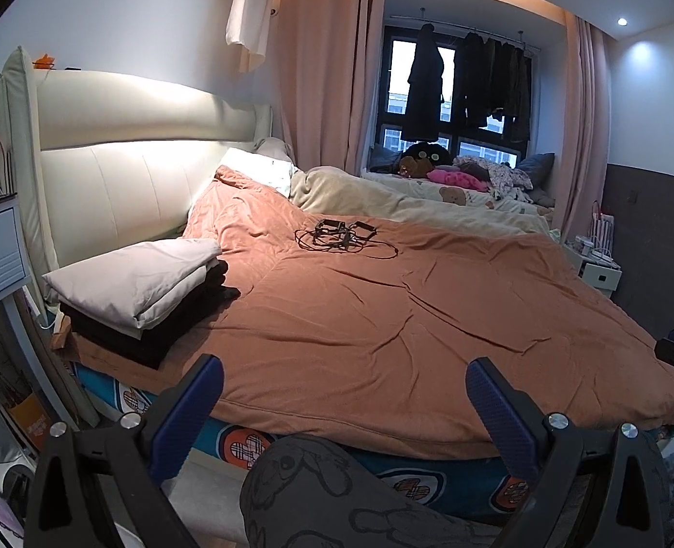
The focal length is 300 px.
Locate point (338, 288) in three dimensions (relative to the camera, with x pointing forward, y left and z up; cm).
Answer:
(78.2, -0.4, -3.9)

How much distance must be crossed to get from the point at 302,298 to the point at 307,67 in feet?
5.742

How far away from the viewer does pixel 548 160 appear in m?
1.967

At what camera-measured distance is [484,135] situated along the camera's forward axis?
2.477m

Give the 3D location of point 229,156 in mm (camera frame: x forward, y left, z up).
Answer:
(1370, 556, 603)

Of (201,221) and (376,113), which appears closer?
(201,221)

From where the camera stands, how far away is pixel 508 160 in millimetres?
2550

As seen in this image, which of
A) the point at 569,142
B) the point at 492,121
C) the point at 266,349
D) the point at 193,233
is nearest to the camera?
the point at 266,349

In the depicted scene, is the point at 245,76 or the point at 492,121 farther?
the point at 492,121

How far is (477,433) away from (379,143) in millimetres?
2850

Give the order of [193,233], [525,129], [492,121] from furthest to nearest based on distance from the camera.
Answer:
[492,121] > [525,129] > [193,233]

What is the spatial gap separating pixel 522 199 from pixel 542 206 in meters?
0.204

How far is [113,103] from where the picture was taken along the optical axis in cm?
66.6

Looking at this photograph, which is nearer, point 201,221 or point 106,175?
point 106,175

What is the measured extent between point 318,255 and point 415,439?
0.737 meters

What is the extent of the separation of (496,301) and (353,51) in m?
1.782

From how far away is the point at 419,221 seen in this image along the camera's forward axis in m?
1.415

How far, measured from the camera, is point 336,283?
0.810 m

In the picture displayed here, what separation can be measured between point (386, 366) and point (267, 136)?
5.942ft

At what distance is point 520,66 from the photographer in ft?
5.504

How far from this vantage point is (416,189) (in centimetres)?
195.3

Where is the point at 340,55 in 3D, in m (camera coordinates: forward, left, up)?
(1.595, -0.019, 1.455)

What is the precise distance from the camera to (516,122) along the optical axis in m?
1.883
